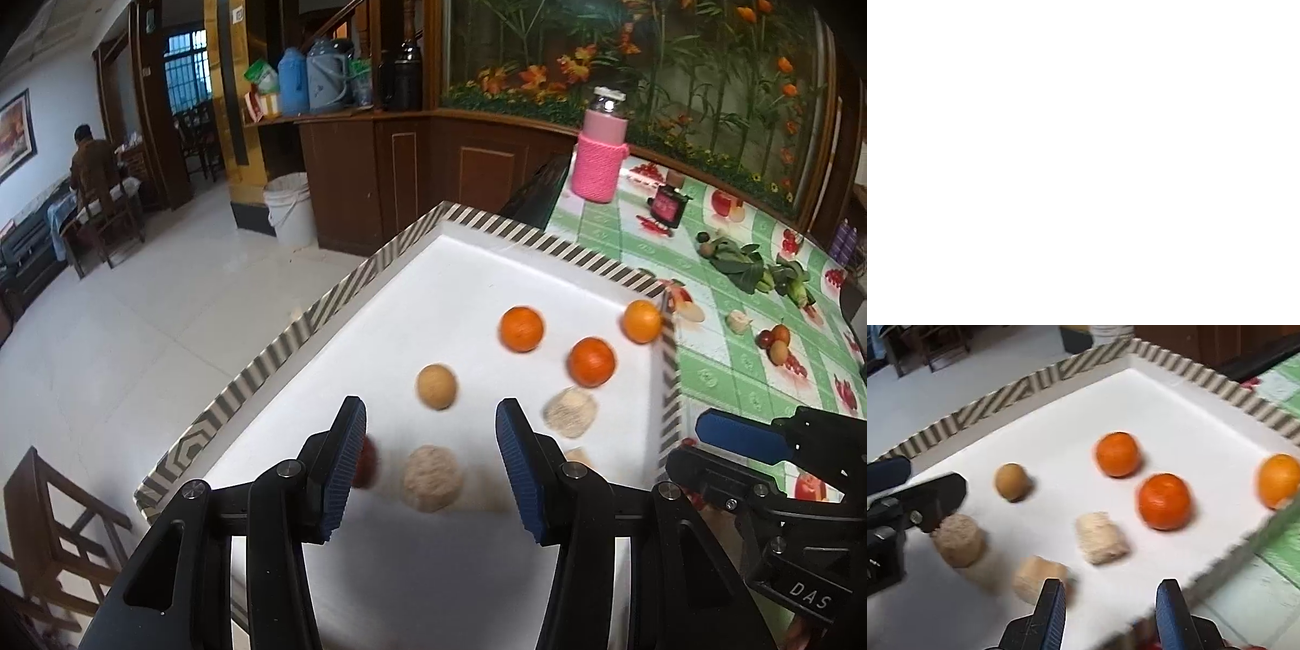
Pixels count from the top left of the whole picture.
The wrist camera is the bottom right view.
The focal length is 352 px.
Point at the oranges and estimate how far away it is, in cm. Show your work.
Pixel: (1163, 500)
Edges: (1135, 502), (1194, 502)
Span in the image = 1194 − 1135 = 59 px
True span ≈ 3.3 cm
Distance = focal length × true span / span in the image = 352 × 3.3 / 59 = 19.7 cm
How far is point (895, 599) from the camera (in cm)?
19.4
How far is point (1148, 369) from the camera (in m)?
0.312
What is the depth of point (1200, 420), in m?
0.268
